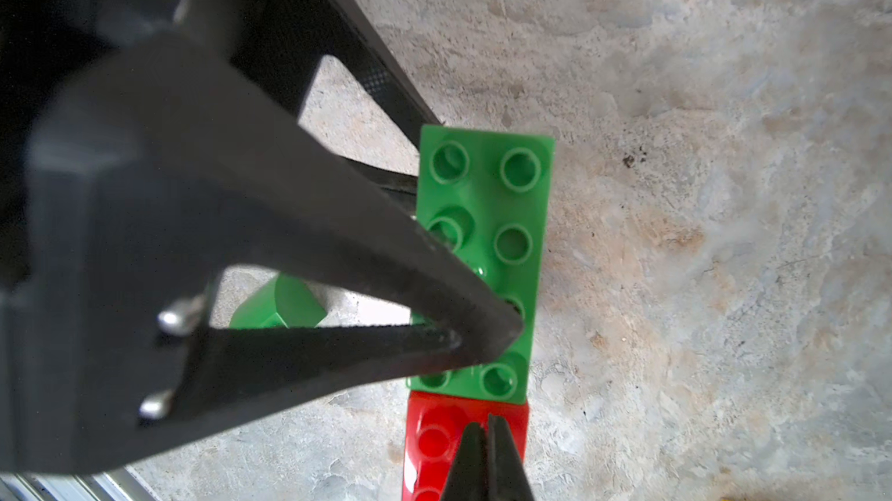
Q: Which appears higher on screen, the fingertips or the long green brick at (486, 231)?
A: In the image, the long green brick at (486, 231) appears higher than the fingertips.
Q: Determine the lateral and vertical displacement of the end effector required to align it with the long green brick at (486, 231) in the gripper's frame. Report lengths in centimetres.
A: Shift 0.1 centimetres right and 4.2 centimetres up.
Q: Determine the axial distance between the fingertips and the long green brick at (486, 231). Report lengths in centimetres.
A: 2.1 centimetres along the approach axis.
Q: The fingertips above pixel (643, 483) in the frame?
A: Yes.
